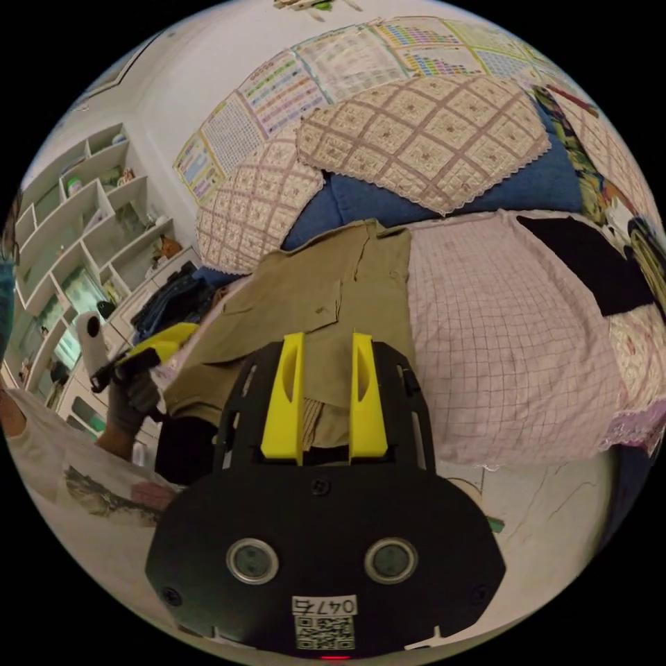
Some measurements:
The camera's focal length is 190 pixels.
Input: Is pixel (x=368, y=201) at less than 43 cm from the camera?
(A) No
(B) Yes
Output: (A)
Input: Is pixel (x=442, y=376) at less than 19 cm from the camera?
(A) Yes
(B) No
Output: (B)
Input: Is pixel (x=366, y=164) at less than 30 cm from the camera?
(A) Yes
(B) No
Output: (B)
